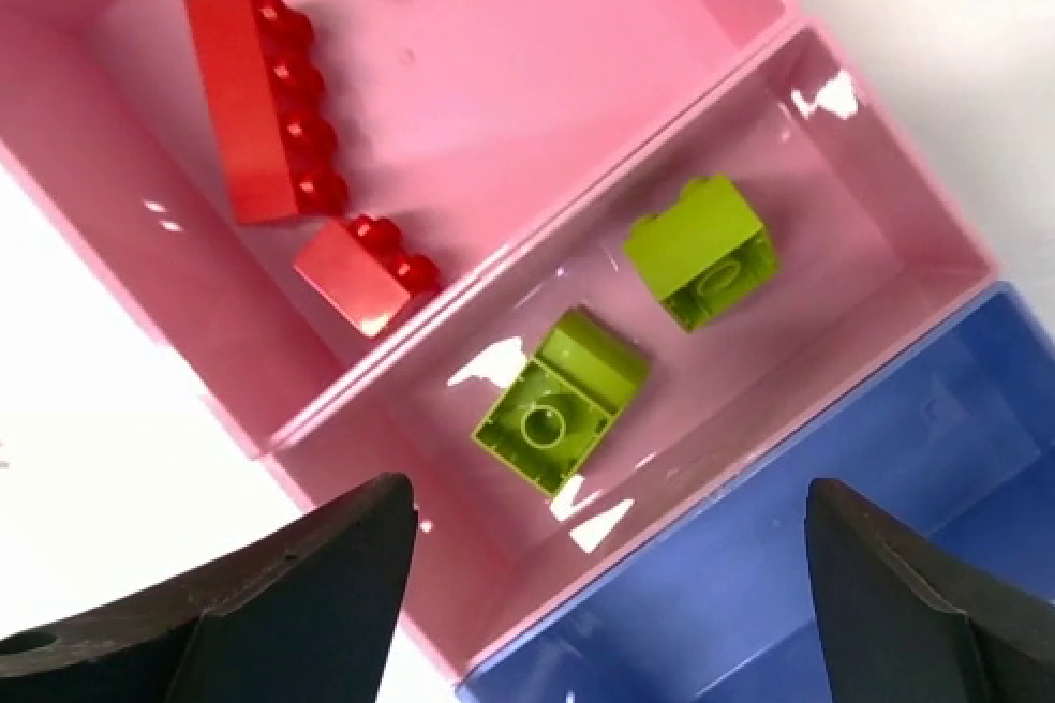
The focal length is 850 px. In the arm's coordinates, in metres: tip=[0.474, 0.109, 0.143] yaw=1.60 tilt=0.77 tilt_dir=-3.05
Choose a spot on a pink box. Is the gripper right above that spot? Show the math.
Pink box: pixel (580, 46)
Spot straight below the gripper: (646, 408)
Offset right in the image: about -0.021 m
Offset up in the image: about 0.111 m
Image right, in the arm's axes = (cos(yaw), sin(yaw)) = (cos(1.60), sin(1.60)) = (-0.029, 1.000)
Image up, in the arm's axes = (-sin(yaw), cos(yaw)) = (-1.000, -0.029)
Move = offset right * image right + offset up * image up = -0.021 * (-0.029, 1.000) + 0.111 * (-1.000, -0.029) = (-0.110, -0.024) m
New position = tip + move = (0.474, 0.109) + (-0.110, -0.024) = (0.364, 0.085) m
Length of the move = sqrt((-0.110)^2 + (-0.024)^2) = 0.113 m
Lined up (within 0.02 m)? 0.113 >= 0.02, so no
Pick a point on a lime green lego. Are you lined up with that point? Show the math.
Lime green lego: pixel (584, 374)
Spot straight below the gripper: (646, 408)
Offset right in the image: about -0.018 m
Offset up in the image: about 0.013 m
Image right, in the arm's axes = (cos(yaw), sin(yaw)) = (cos(1.60), sin(1.60)) = (-0.029, 1.000)
Image up, in the arm's axes = (-sin(yaw), cos(yaw)) = (-1.000, -0.029)
Move = offset right * image right + offset up * image up = -0.018 * (-0.029, 1.000) + 0.013 * (-1.000, -0.029) = (-0.012, -0.018) m
New position = tip + move = (0.474, 0.109) + (-0.012, -0.018) = (0.462, 0.091) m
Length of the move = sqrt((-0.012)^2 + (-0.018)^2) = 0.022 m
Lined up (within 0.02 m)? 0.022 >= 0.02, so no
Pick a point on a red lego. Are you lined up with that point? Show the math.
Red lego: pixel (264, 84)
Spot straight below the gripper: (646, 408)
Offset right in the image: about -0.102 m
Offset up in the image: about 0.092 m
Image right, in the arm's axes = (cos(yaw), sin(yaw)) = (cos(1.60), sin(1.60)) = (-0.029, 1.000)
Image up, in the arm's axes = (-sin(yaw), cos(yaw)) = (-1.000, -0.029)
Move = offset right * image right + offset up * image up = -0.102 * (-0.029, 1.000) + 0.092 * (-1.000, -0.029) = (-0.089, -0.105) m
New position = tip + move = (0.474, 0.109) + (-0.089, -0.105) = (0.385, 0.004) m
Length of the move = sqrt((-0.089)^2 + (-0.105)^2) = 0.138 m
Lined up (within 0.02 m)? 0.138 >= 0.02, so no
